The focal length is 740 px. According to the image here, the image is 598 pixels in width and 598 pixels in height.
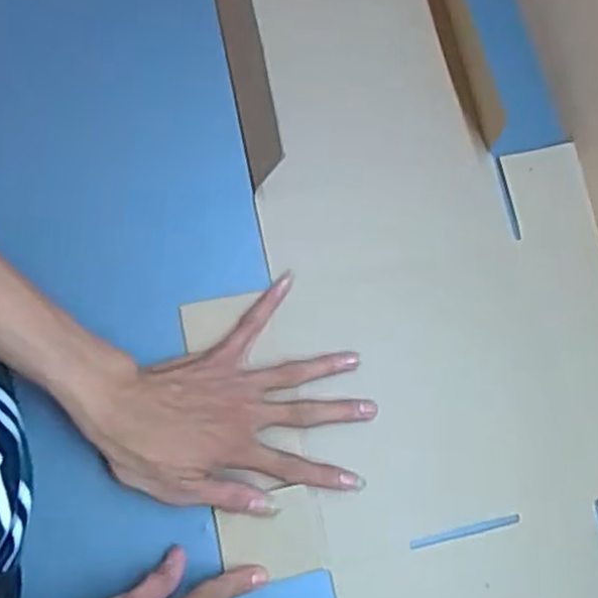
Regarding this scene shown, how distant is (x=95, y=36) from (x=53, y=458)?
1.493 feet

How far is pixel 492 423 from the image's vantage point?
0.58 m

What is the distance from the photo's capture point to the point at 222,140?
2.745 feet

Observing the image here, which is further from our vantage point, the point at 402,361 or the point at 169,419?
the point at 402,361

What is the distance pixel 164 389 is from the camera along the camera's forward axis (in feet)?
1.73

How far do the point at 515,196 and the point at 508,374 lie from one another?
15.1cm

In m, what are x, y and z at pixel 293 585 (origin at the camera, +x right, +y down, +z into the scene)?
(-0.002, 0.200, 0.554)

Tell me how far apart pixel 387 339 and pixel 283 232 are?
12.3cm

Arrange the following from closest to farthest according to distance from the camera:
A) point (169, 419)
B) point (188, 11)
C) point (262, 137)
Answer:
point (169, 419) < point (262, 137) < point (188, 11)

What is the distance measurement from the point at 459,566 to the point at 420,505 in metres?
0.05

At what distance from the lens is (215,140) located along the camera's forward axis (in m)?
0.84

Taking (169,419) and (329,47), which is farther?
(329,47)

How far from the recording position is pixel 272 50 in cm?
64.8

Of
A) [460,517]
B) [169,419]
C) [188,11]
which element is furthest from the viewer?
[188,11]

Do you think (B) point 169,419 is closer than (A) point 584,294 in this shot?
Yes

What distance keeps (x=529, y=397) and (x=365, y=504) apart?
15.2 centimetres

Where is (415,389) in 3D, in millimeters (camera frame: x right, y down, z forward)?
(93, 69, 592)

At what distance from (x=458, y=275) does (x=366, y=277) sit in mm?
76

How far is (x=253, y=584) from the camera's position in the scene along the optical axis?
0.54 m

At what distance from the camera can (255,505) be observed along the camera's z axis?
0.54 meters

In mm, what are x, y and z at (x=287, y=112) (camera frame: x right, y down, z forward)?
(-9, -166, 645)

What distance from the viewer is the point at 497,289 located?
1.986ft

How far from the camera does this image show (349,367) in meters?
0.57
